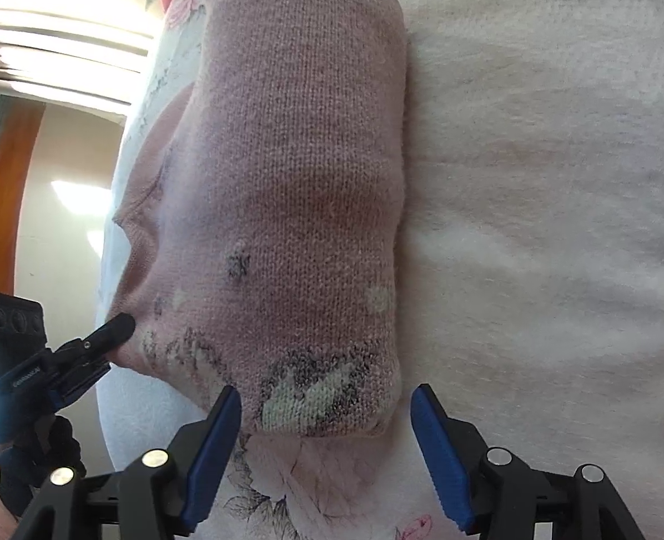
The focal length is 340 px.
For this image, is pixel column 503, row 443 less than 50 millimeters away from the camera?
no

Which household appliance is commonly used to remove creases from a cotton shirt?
A clothes iron

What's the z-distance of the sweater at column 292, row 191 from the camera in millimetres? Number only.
136

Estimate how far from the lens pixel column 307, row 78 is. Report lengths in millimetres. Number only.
134

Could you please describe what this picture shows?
A dusty pink knitted garment with grey and pale patterning lies on a light, partly floral cloth, with blue-tipped black gripper fingers in front of it and another black gripper touching its left edge.

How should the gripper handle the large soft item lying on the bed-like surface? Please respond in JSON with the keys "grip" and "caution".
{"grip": "Pinch a folded edge gently between the fingers", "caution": "Avoid pulling hard, as the fabric could stretch or snag"}

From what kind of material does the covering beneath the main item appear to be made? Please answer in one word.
Fabric

